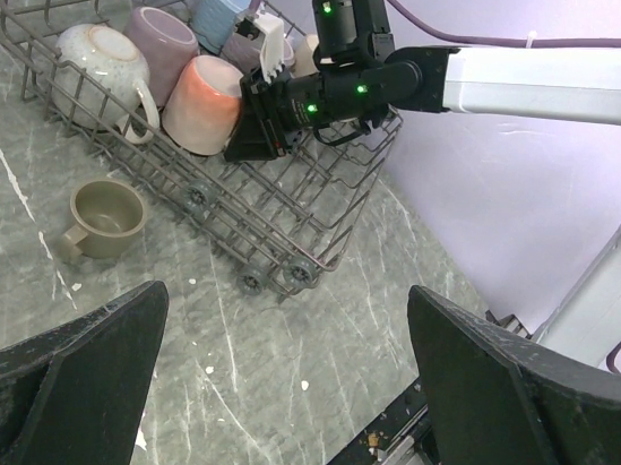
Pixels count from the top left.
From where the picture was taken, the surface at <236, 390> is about 414 millimeters away.
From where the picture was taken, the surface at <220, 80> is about 506 millimeters away.
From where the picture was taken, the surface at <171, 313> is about 420 millimeters away.
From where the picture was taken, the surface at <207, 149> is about 550 millimeters away.
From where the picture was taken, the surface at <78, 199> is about 385 millimeters away.
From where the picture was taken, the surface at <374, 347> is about 552 millimeters away.
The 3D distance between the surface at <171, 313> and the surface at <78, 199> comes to 135 millimeters.
